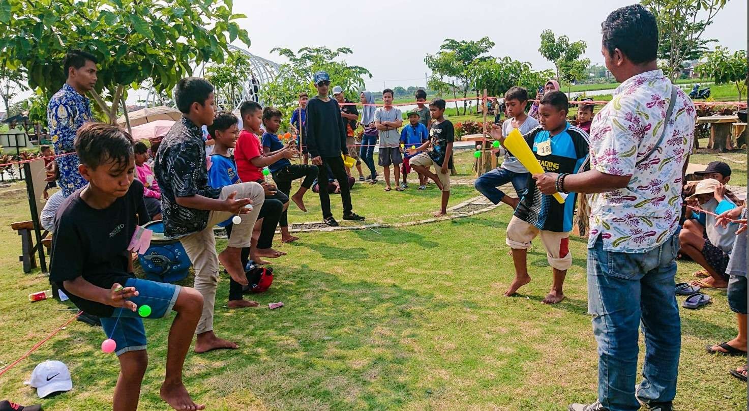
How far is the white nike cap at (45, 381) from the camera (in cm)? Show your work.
Edge pixels: (24, 383), (72, 382)
Actual span ≈ 30.1 cm
Span in pixels = √((72 - 24)² + (383 - 382)²) = 48 px
Focal length ≈ 530 px
Distance = focal length · actual span / span in pixels = 530 · 30.1 / 48 = 332.4 cm
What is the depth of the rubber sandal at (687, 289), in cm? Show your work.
Edge pixels: (674, 288), (700, 289)
Actual span ≈ 21.9 cm
Span in pixels = √((700 - 674)² + (289 - 288)²) = 26 px
Distance = focal length · actual span / span in pixels = 530 · 21.9 / 26 = 446.4 cm
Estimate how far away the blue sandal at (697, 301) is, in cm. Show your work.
Edge pixels: (682, 306), (709, 296)
Actual span ≈ 23.9 cm
Span in pixels = √((709 - 682)² + (306 - 296)²) = 29 px
Distance = focal length · actual span / span in pixels = 530 · 23.9 / 29 = 436.8 cm
